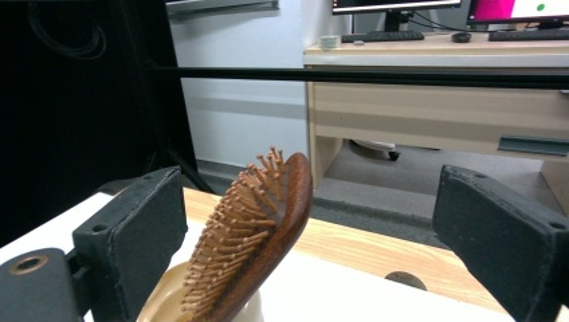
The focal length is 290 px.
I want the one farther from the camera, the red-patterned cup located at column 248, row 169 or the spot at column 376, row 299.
No red-patterned cup visible.
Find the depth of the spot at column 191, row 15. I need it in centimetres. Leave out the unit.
141.4
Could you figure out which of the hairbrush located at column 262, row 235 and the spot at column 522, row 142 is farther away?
spot at column 522, row 142
